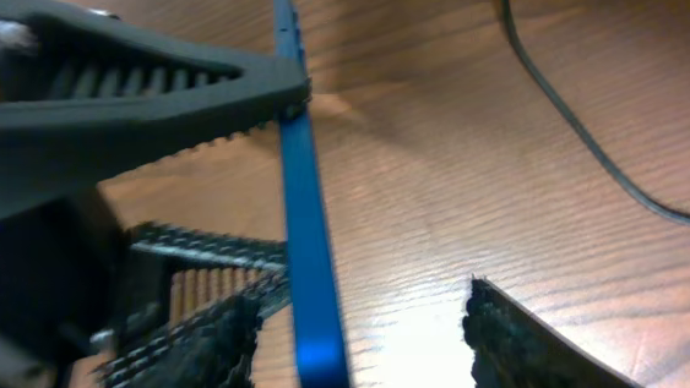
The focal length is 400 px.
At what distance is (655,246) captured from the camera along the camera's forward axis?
8.42 inches

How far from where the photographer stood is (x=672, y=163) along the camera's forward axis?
21.1 centimetres

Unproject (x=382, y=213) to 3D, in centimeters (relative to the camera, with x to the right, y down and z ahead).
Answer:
(2.5, 1.3, 25.8)

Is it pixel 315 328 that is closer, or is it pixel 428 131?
pixel 315 328

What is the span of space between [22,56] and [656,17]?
0.281 meters

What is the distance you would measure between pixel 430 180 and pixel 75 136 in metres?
0.205

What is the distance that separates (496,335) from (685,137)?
0.212 metres

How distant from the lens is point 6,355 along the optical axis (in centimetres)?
9.2

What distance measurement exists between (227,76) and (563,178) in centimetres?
20.3

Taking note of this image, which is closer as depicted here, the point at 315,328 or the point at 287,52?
the point at 315,328

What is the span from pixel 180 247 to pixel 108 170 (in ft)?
0.289

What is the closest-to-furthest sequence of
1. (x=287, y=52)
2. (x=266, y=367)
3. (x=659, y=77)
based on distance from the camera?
(x=287, y=52) → (x=659, y=77) → (x=266, y=367)

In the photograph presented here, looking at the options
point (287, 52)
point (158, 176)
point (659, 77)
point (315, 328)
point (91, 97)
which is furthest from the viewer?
point (158, 176)

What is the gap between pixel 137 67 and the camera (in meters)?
0.095

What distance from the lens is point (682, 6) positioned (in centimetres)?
20.9

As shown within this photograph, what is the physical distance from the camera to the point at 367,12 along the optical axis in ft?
0.851

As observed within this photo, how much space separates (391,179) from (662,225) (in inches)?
5.95

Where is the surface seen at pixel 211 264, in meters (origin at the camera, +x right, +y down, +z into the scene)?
(-0.053, 0.028, 0.158)

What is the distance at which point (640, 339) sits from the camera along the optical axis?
0.712 ft

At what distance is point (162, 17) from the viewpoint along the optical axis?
307 millimetres

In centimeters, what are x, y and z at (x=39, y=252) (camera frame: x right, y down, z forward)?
(-8.4, 1.6, 11.0)

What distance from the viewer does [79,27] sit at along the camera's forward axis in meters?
0.091
